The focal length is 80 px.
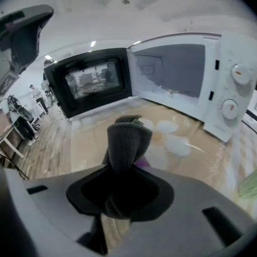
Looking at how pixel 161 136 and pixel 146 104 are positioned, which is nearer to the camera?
pixel 161 136

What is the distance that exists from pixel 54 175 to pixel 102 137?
1260 millimetres

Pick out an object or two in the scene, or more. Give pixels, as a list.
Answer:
- folded cloth (128,141)

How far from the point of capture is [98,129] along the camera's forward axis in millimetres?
232

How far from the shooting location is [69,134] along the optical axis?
1.35 m

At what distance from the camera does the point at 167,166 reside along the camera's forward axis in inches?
5.15

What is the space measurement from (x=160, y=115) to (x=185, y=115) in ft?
0.32

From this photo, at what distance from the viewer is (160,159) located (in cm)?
14.3

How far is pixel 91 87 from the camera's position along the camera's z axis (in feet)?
0.91

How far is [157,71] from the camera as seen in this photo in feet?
1.31

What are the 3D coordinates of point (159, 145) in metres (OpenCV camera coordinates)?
(0.070, 0.039, 0.169)

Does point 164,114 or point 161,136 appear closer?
point 161,136

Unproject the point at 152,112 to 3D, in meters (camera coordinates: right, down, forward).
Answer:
(0.089, -0.058, 0.276)

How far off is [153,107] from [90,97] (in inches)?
10.81

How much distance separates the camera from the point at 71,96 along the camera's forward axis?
0.25 m

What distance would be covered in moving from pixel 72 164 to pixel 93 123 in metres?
0.15

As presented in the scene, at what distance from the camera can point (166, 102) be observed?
28.2cm

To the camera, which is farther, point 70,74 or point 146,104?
point 146,104
